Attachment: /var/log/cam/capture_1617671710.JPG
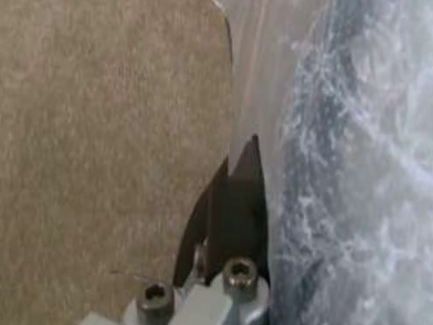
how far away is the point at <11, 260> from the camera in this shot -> I'd estimate 13.3 inches.
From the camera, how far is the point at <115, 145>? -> The camera is 15.6 inches from the point at <115, 145>.
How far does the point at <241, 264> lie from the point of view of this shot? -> It's 4.0 inches away.
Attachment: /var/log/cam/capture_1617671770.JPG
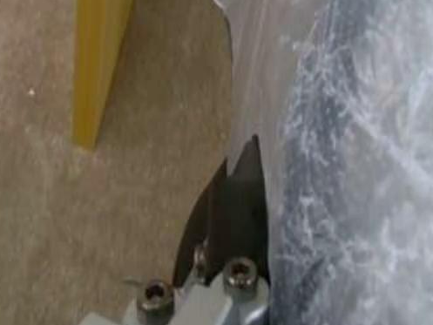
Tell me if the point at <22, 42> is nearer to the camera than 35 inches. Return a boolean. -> True
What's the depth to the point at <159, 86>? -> Depth: 20.8 inches.
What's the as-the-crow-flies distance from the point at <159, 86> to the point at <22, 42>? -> Somewhere around 6.4 inches.
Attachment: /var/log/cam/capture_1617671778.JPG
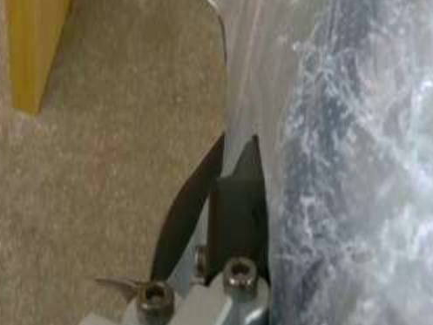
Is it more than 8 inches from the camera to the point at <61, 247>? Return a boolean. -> True
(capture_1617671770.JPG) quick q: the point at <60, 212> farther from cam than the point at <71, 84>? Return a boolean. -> False
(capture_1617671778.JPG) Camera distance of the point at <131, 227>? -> The point at <131, 227> sits about 16.4 inches away.
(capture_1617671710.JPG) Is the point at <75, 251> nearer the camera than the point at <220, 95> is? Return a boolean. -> True
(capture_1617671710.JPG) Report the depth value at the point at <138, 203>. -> Approximately 15.1 inches.
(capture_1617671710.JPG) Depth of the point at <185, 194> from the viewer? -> Roughly 15.8 inches from the viewpoint.
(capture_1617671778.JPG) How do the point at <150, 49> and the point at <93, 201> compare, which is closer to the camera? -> It's the point at <93, 201>.
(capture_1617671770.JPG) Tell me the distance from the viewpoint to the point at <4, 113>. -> Roughly 17.9 inches from the viewpoint.
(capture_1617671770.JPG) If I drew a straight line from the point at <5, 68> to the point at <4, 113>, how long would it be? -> The distance is about 1.9 inches.
